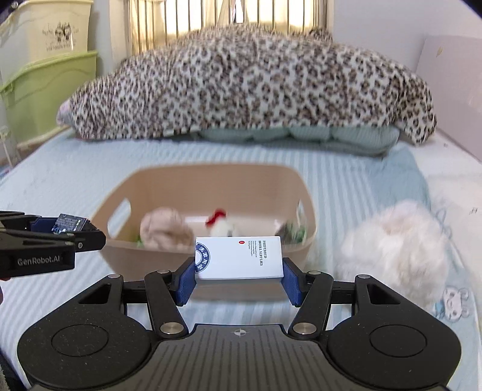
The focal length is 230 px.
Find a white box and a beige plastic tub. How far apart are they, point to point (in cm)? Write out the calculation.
White box: at (251, 258), depth ≈ 13.2 cm
Beige plastic tub: at (260, 197), depth ≈ 40.2 cm
Difference across the image ≈ 5.9 cm
Depth difference = 40.2 − 13.2 = 27.0 cm
Distance = √(difference across the image² + depth difference²) = √(5.9² + 27.0²) = 27.6 cm
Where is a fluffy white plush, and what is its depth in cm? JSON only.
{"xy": [399, 246], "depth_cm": 22.8}
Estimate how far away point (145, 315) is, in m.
0.264
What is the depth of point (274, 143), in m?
0.709
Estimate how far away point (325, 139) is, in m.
0.691
